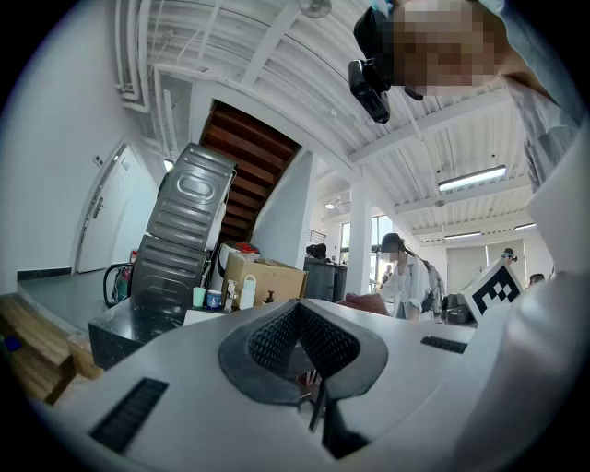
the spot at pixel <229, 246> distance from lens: 169.7 centimeters
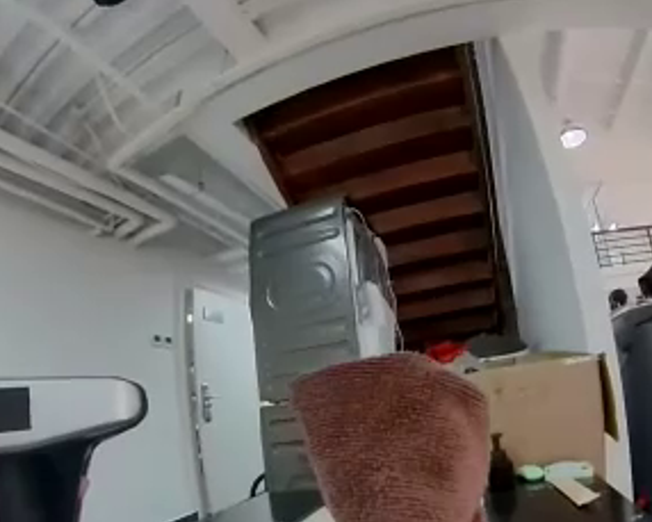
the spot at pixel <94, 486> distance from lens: 181.3 centimeters
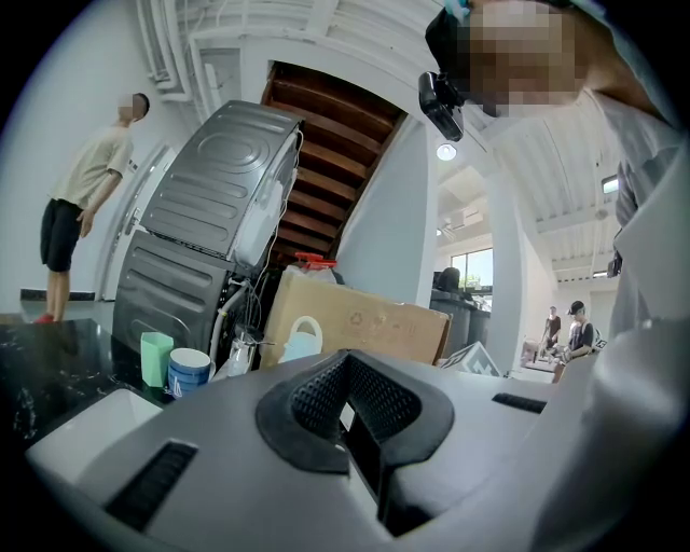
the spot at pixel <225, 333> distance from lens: 55.6 centimeters
